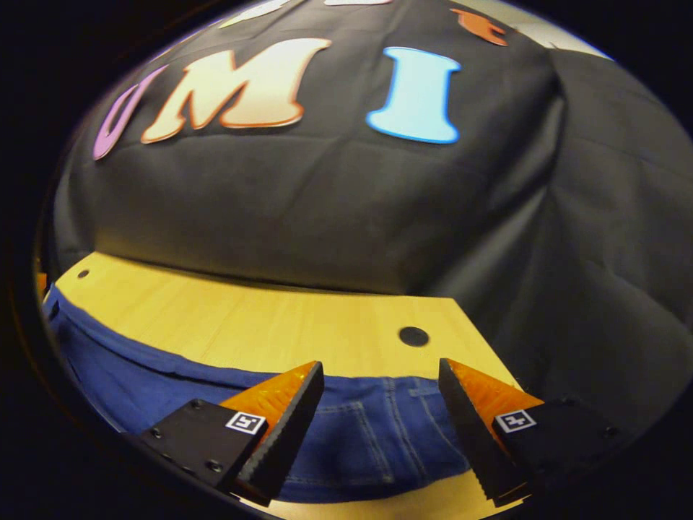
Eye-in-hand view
**Let me know the depth of pixel column 320, row 179. (Unit: mm)**
about 374 mm

**camera distance: pixel column 464, row 336 less than pixel column 497, row 245? (Y/N)**
Y

**Which is nearer to us in this shot, pixel column 564, row 288 or pixel column 535, row 132?**
pixel column 535, row 132

**Length of the straight line joining pixel column 564, row 288 and pixel column 320, row 179 (mm)?**
about 681 mm

**Given 200 mm, is pixel column 551, row 395 nearer the camera than that? (Y/N)**
N

**Tell me the distance from the camera to pixel column 247, row 245. (Unit: mm)**
about 416 mm

